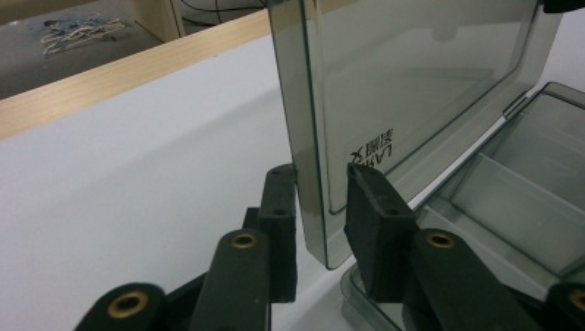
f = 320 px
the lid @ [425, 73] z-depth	0.138 m
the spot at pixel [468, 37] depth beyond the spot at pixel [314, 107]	0.076 m
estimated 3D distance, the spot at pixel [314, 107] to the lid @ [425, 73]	0.079 m
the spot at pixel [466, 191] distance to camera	0.171 m
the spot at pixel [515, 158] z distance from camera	0.189 m
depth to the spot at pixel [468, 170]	0.163 m
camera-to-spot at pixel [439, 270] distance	0.059 m
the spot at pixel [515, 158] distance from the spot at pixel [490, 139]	0.039 m
